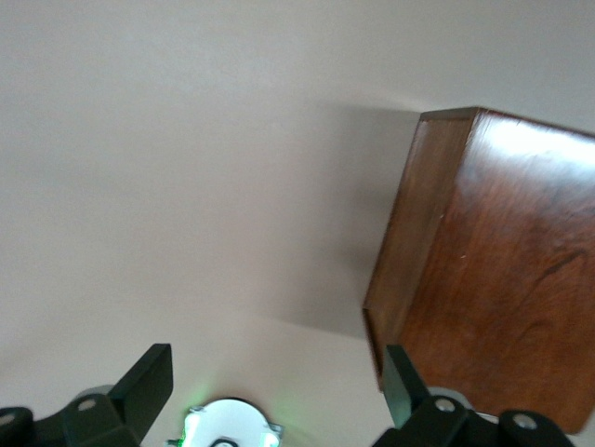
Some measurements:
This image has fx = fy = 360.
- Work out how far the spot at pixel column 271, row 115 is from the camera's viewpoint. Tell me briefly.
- Looks like 57 cm.
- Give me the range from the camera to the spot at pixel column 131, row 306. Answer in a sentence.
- I'd say 67 cm.
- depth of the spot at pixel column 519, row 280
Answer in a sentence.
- It's about 40 cm away.
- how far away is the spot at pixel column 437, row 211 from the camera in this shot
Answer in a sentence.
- That's 40 cm.
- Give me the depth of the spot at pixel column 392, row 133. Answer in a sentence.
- That's 56 cm.
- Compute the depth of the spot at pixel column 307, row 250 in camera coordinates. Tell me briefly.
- About 62 cm.
